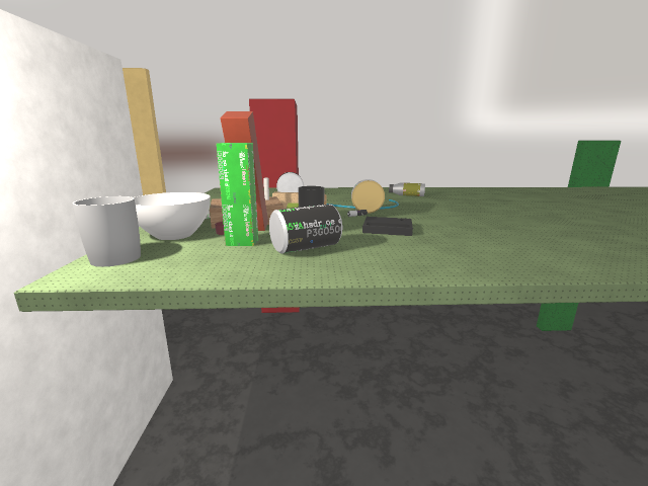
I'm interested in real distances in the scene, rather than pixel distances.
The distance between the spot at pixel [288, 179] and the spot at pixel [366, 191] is 0.288 m.
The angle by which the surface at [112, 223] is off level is 89 deg.
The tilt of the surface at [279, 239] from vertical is 0 deg.
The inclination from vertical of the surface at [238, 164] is 0 deg.
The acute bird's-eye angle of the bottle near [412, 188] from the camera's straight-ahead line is 73 deg.
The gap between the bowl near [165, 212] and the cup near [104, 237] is 0.025 m.
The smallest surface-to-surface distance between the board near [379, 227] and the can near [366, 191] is 0.104 m.
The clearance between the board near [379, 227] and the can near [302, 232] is 0.092 m.
